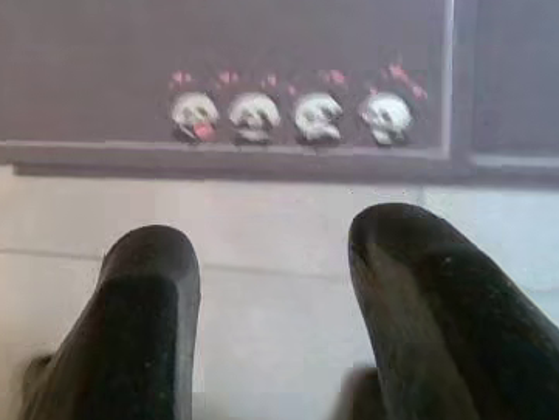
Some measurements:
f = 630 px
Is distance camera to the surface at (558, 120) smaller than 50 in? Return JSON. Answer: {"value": true}
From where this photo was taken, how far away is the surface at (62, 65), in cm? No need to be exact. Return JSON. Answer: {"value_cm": 73}
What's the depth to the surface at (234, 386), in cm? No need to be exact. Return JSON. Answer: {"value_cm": 64}
